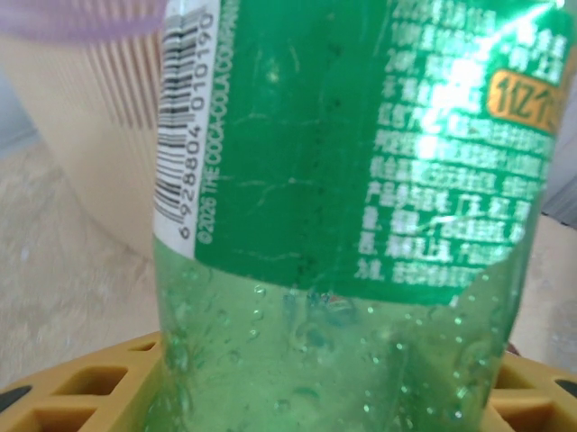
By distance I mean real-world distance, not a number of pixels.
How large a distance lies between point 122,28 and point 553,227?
57.5 cm

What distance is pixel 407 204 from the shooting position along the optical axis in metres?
0.05

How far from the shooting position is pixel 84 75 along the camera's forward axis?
192mm

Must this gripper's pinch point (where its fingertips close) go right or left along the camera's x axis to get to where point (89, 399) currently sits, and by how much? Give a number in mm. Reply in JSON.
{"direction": "left", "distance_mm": 33}

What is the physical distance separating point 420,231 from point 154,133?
204 millimetres

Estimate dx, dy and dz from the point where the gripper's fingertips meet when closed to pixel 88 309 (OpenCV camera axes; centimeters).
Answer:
(-19.1, 5.9, 24.5)

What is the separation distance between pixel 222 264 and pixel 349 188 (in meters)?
0.02

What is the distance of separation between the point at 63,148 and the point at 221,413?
11.92 inches

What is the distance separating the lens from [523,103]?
0.05 meters

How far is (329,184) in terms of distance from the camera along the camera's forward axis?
5.2 cm

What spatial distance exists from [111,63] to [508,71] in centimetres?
19.0

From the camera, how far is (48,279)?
352 mm

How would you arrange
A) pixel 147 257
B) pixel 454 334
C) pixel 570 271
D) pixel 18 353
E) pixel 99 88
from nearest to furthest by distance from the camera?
1. pixel 454 334
2. pixel 99 88
3. pixel 18 353
4. pixel 147 257
5. pixel 570 271

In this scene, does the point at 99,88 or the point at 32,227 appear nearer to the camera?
the point at 99,88

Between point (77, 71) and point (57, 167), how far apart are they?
1.028 ft

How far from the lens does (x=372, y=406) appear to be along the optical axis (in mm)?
52

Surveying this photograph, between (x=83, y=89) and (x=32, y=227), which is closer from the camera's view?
(x=83, y=89)

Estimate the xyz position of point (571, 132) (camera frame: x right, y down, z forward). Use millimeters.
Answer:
(404, -115, 491)

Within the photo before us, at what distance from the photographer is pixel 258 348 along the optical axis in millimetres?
52

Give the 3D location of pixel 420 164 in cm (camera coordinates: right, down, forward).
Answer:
(1.9, -0.7, 5.0)

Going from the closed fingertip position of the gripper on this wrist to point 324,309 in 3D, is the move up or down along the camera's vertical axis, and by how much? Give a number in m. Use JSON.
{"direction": "up", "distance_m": 0.020}

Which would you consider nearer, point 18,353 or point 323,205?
point 323,205

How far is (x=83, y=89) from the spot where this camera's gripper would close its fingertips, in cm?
19.1

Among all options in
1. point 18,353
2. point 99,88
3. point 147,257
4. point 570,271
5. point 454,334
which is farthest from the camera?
point 570,271

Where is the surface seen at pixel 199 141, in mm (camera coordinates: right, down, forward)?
(-14, -11, 56)

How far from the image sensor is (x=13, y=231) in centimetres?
38.2

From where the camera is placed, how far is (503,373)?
0.200ft
